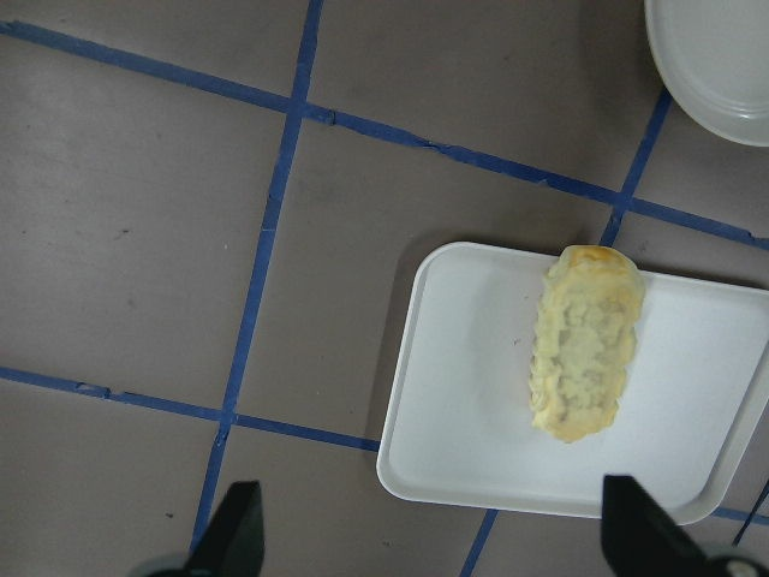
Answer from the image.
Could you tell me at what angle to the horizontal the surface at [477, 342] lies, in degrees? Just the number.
0
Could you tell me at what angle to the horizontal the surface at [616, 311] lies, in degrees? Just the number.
7
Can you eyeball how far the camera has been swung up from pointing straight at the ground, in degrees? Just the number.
19
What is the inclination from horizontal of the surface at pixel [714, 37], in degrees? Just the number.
6
